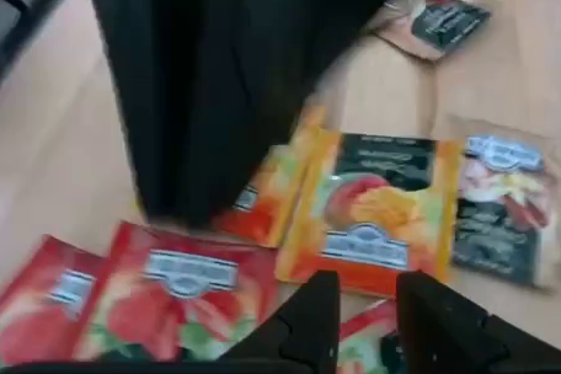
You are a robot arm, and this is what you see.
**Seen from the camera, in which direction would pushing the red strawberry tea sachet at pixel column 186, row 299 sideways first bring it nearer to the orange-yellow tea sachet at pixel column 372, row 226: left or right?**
right

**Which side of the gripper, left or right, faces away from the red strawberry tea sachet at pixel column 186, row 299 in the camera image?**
right

